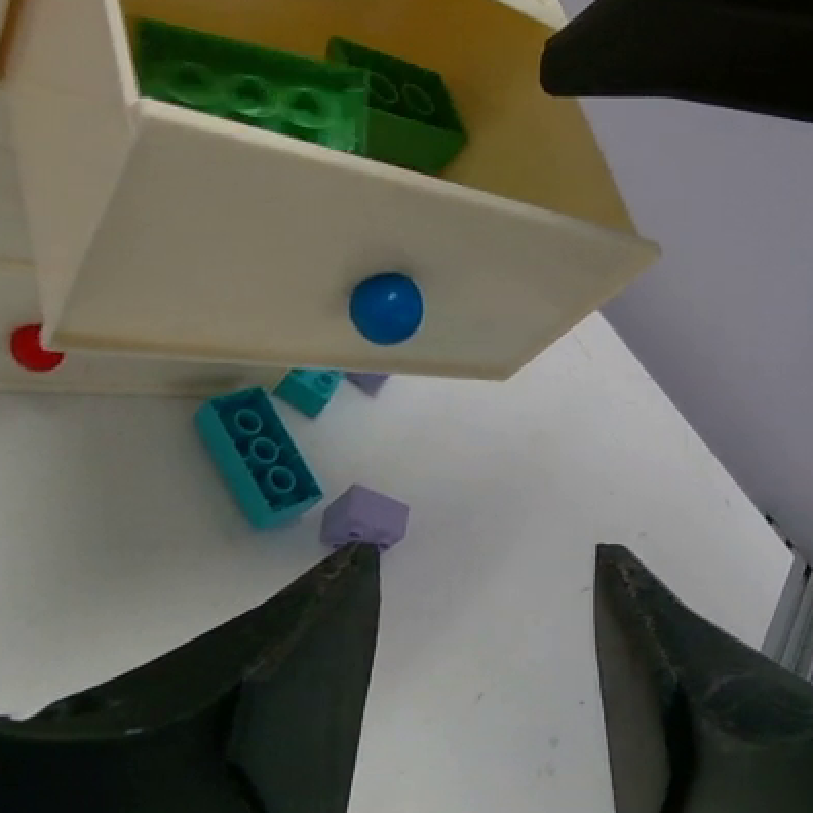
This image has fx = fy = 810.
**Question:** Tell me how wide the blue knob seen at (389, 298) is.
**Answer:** 1.8 cm

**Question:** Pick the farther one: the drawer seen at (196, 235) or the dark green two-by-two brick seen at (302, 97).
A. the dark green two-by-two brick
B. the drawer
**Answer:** A.

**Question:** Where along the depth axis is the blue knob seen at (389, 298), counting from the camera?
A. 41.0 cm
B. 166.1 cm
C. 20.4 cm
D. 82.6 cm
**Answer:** C.

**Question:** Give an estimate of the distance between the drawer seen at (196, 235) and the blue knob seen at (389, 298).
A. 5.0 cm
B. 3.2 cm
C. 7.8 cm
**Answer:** A.

